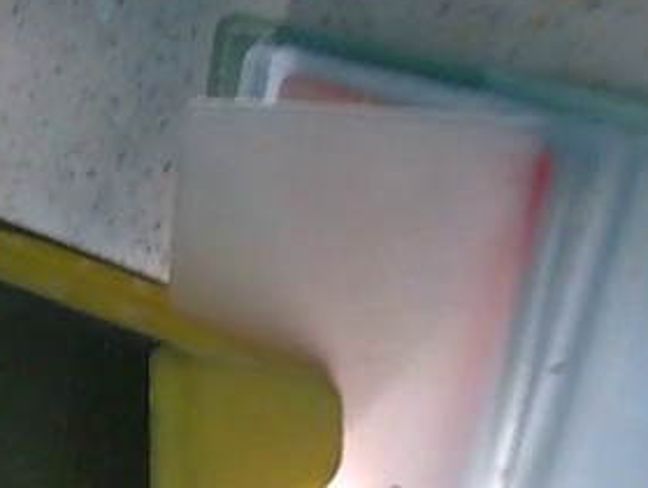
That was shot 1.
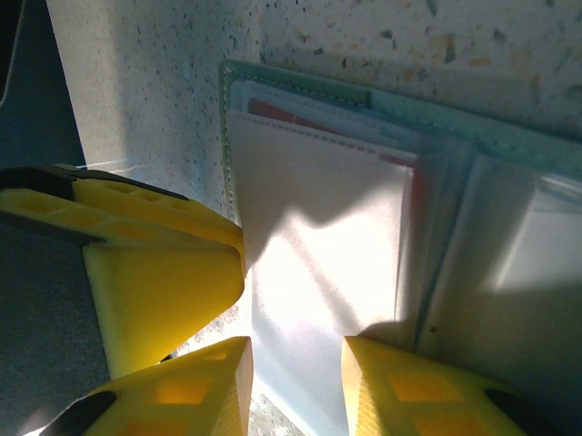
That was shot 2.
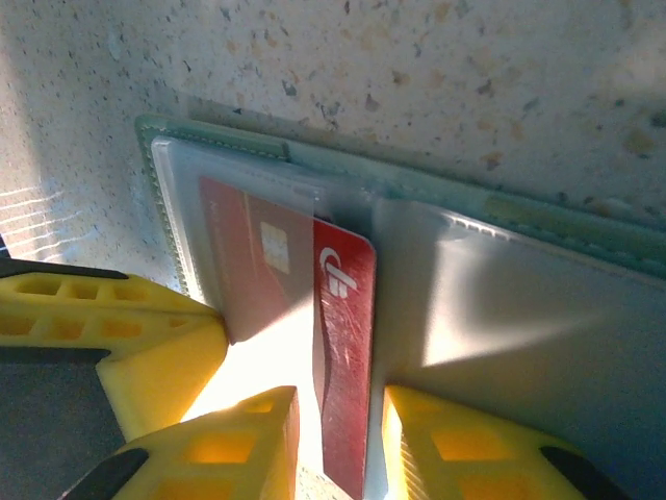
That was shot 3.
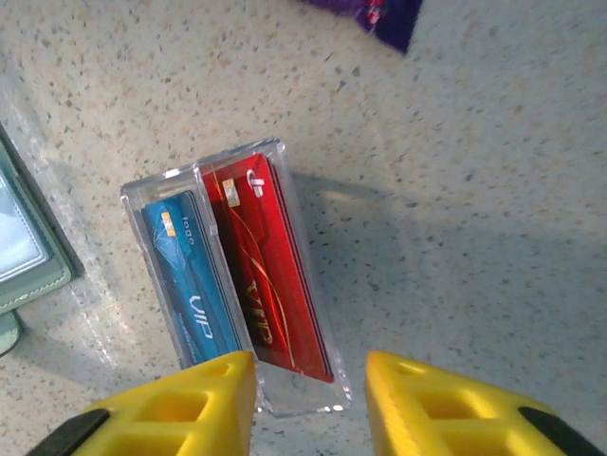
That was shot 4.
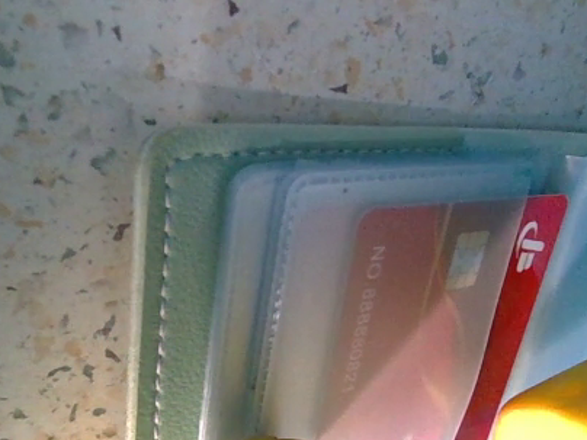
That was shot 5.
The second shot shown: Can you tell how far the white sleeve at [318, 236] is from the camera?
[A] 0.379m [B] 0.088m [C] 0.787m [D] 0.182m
B
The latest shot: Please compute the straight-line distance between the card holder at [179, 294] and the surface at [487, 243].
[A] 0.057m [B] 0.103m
A
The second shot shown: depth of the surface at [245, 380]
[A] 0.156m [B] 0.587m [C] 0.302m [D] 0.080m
D
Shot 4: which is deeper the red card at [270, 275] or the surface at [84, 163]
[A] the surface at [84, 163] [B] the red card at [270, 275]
A
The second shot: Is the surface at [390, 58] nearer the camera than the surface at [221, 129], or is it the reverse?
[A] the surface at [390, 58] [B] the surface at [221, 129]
A
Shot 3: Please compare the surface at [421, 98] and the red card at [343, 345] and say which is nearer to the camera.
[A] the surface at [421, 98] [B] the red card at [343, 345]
A
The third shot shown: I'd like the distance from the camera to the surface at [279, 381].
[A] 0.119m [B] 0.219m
A
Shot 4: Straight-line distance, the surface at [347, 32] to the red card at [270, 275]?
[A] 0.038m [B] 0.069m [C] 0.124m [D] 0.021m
C
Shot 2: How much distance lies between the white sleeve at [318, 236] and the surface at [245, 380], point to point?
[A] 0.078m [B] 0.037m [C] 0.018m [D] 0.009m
B
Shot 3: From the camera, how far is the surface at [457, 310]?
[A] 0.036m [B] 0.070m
B
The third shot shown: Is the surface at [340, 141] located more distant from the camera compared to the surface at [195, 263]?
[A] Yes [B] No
B
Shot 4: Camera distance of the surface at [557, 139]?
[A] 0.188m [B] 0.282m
A
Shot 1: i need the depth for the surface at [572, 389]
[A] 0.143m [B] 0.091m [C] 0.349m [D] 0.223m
A
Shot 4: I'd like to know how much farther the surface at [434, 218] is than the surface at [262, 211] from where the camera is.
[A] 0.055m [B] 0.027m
A
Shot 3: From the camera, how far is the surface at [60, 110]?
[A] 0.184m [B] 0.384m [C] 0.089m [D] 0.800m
A
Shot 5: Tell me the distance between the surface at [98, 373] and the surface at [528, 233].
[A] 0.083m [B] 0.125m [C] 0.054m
A
